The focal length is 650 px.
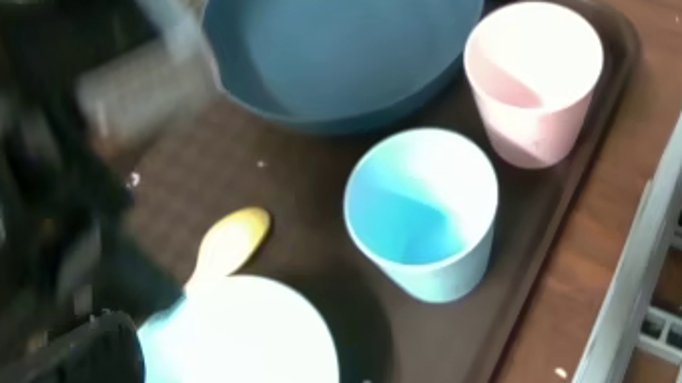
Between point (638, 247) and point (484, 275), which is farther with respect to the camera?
point (484, 275)

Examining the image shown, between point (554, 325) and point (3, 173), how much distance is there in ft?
0.893

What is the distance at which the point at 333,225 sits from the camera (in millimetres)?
420

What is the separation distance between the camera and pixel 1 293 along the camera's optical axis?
20.4 cm

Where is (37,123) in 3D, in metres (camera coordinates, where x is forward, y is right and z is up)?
(0.218, -0.093, 0.022)

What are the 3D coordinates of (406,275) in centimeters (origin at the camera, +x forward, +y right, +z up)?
(31.6, 3.2, -4.0)

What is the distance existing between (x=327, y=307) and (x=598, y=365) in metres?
0.181

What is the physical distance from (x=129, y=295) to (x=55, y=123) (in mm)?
61

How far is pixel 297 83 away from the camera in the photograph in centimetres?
48.0

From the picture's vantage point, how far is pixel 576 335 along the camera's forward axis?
0.348 m

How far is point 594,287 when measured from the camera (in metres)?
0.357

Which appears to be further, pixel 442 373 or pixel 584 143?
pixel 584 143

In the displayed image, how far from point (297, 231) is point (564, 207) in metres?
0.167

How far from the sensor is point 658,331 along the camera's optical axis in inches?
13.04

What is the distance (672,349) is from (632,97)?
0.558ft

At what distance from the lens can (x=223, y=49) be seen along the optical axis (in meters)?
0.479

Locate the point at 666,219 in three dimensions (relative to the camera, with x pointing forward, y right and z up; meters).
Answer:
(0.282, 0.150, -0.014)

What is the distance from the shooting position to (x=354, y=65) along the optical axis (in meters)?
0.475

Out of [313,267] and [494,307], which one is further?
[313,267]

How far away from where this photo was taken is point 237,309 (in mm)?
375

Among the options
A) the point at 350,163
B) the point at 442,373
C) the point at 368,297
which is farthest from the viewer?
the point at 350,163

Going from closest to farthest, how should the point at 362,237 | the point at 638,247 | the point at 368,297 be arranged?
the point at 638,247 → the point at 362,237 → the point at 368,297

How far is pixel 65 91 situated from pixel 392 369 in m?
0.234
